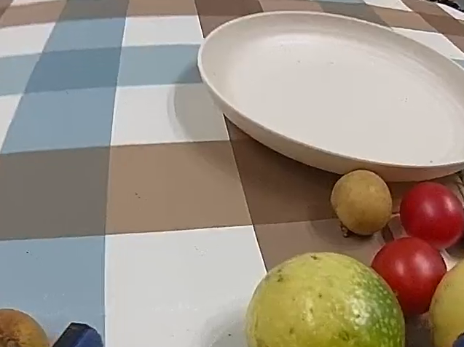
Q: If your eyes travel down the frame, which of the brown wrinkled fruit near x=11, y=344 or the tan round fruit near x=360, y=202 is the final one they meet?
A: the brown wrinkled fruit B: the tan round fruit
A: A
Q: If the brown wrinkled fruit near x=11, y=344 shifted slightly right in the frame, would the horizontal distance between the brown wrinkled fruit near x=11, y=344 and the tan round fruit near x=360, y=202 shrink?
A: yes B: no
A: A
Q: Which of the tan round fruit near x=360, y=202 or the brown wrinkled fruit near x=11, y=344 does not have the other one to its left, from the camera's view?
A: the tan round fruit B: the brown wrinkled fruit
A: B
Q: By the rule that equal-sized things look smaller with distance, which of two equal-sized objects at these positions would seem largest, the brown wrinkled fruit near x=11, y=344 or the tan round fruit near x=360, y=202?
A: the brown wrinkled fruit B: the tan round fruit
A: A
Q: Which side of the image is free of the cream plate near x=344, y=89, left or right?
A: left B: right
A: A
